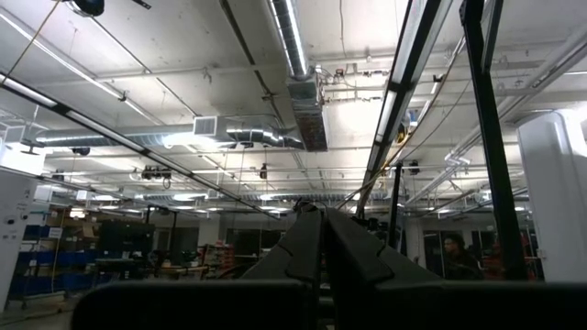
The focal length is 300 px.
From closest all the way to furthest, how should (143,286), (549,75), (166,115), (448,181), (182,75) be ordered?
(143,286), (549,75), (182,75), (166,115), (448,181)

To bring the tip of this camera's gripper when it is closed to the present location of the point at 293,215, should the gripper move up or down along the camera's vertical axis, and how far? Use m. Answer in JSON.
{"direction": "down", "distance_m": 0.827}

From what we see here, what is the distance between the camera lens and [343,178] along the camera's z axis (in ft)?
17.27

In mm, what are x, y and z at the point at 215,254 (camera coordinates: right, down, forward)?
(-1327, 1420, 4857)

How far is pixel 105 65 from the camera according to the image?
2929 millimetres

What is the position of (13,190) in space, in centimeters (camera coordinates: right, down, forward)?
(-444.2, 35.4, 462.3)

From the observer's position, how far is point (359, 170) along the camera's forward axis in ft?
16.93

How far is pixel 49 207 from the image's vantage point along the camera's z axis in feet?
17.01

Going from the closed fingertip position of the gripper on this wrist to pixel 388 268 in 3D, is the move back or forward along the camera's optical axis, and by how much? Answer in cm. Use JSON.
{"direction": "back", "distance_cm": 4.6}

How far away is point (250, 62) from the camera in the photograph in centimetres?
287.7

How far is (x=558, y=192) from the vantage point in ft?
9.46

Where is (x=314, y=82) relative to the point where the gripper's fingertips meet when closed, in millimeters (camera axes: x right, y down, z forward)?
(148, -771, 2499)

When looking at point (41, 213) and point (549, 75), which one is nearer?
point (549, 75)

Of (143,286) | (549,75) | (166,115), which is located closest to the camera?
(143,286)

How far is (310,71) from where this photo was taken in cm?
263.6

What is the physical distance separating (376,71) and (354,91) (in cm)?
39.0

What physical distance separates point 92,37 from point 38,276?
4.37 metres

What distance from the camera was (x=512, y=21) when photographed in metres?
2.32

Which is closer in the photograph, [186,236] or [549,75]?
[549,75]

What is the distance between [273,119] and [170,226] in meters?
2.86

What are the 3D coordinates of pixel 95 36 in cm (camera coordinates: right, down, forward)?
(-176.0, -115.6, 258.3)

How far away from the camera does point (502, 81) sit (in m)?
2.86

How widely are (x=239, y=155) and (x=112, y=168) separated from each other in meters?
2.26

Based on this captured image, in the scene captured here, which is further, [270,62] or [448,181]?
[448,181]

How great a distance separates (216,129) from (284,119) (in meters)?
0.89

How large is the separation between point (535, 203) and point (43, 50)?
5.07 meters

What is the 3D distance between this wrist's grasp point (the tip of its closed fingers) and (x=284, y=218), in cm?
517.7
